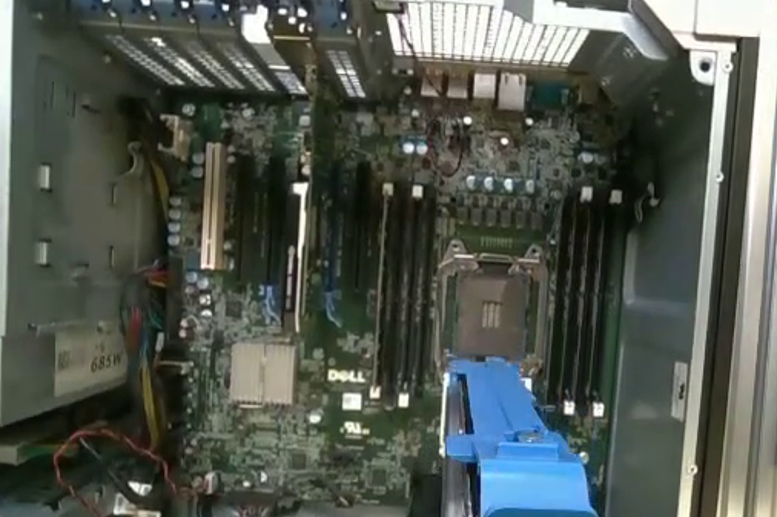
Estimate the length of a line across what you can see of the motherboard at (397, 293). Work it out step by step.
True size ~ 31.7 cm
Edge pixels: (169, 297), (617, 291)
Apparent size = sqrt((617 - 169)**2 + (297 - 291)**2) = 448 px
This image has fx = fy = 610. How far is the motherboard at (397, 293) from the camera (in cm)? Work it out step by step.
Distance from the camera = focal length * true size / apparent size = 610 * 31.7 / 448 = 43.2 cm
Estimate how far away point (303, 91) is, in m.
0.416
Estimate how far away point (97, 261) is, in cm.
35.9
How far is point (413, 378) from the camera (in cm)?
43.6
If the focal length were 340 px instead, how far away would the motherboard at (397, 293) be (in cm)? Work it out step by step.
Distance from the camera = focal length * true size / apparent size = 340 * 31.7 / 448 = 24.1 cm
